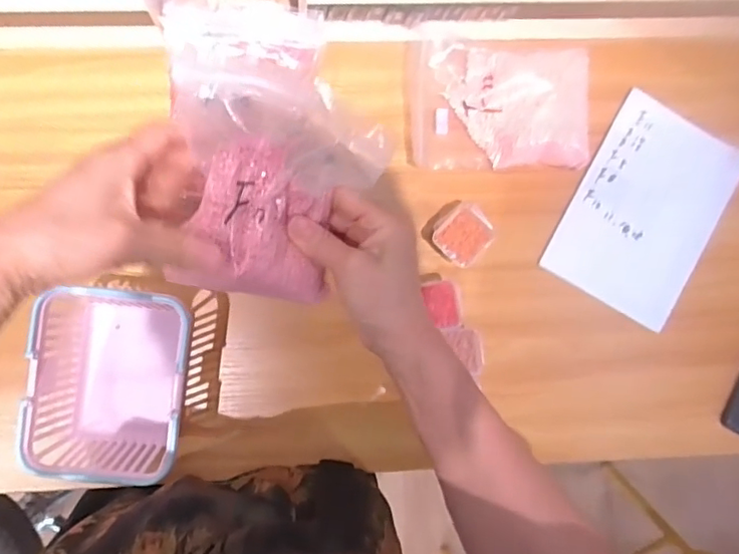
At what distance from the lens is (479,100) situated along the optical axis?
22.08 inches

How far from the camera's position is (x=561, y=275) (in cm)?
58.9

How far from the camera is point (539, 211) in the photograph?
22.98 inches

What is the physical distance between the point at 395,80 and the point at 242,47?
0.168 metres

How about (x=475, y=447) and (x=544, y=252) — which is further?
(x=544, y=252)

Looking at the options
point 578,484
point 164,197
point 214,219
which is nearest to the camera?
point 214,219

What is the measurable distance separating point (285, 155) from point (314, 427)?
0.308 metres

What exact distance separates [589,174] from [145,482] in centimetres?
51.4

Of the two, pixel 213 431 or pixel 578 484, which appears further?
pixel 578 484

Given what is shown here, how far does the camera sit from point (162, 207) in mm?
400

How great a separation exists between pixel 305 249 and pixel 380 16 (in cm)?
29.4

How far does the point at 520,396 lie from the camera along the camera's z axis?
58.7 centimetres

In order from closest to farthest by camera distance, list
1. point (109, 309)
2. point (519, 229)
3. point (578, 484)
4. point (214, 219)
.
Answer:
point (214, 219)
point (109, 309)
point (519, 229)
point (578, 484)

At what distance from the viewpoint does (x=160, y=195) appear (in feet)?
1.291

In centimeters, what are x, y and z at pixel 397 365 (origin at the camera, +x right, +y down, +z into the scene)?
(1.8, 6.0, 38.2)

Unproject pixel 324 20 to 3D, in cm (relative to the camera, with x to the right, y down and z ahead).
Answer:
(-4.4, -24.9, 54.5)

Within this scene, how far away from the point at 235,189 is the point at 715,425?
21.63 inches

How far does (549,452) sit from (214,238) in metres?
0.416

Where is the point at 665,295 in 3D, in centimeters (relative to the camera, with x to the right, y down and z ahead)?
(30.4, 1.9, 59.8)

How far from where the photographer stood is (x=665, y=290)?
0.598 metres

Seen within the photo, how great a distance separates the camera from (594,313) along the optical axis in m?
0.577

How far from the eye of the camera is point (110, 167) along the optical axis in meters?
0.319

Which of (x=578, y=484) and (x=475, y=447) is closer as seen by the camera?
(x=475, y=447)
